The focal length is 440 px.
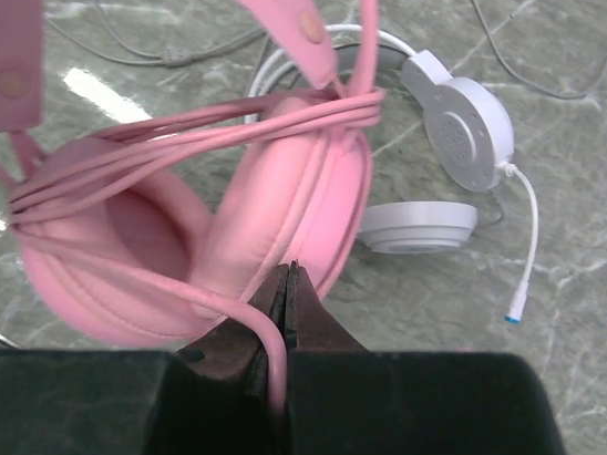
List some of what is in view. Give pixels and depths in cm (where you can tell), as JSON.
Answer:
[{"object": "pink cable", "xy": [235, 310]}, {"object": "white headset", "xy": [456, 124], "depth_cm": 36.2}, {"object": "pink headset", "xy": [219, 213]}]

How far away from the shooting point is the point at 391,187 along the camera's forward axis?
41.8 cm

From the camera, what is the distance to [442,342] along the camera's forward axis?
0.414 m

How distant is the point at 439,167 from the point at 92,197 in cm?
34.3

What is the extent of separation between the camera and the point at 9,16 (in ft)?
0.527

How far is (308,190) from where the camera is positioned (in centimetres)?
16.4

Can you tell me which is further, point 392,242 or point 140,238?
point 392,242

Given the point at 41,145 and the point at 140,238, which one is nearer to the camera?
the point at 140,238

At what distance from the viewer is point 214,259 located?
0.575 feet

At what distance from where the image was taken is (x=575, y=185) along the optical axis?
45.0 centimetres

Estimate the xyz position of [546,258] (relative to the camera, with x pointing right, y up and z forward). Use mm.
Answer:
(246, -31, 438)

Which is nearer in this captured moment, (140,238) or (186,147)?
(186,147)

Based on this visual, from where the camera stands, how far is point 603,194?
45.4 cm

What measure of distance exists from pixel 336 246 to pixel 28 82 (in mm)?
144

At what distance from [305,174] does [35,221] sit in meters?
0.103

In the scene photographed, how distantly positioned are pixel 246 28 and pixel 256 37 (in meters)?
0.012

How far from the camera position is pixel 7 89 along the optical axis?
174 mm

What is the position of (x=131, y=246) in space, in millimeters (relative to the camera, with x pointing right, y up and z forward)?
(-75, -8, 189)
